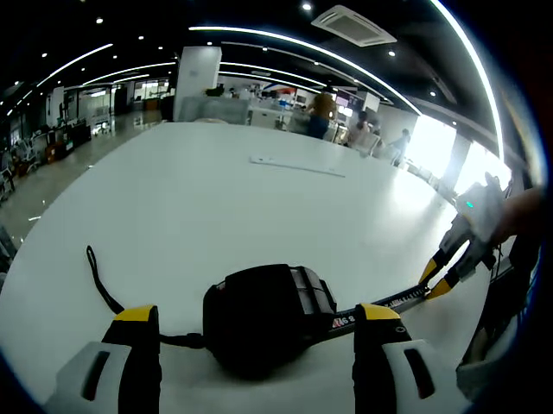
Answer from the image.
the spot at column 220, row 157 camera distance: 0.45 metres
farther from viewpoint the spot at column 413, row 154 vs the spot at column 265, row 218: The spot at column 413, row 154
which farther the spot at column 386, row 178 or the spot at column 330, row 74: The spot at column 330, row 74
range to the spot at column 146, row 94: 3.98 metres
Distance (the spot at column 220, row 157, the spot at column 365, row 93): 6.56 metres
